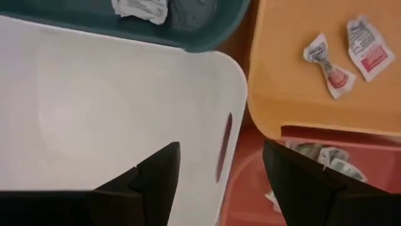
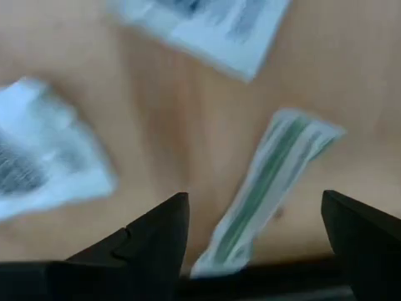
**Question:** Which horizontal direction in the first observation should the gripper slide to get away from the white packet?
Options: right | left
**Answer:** left

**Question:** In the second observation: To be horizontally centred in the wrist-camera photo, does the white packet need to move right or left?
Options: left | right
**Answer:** right

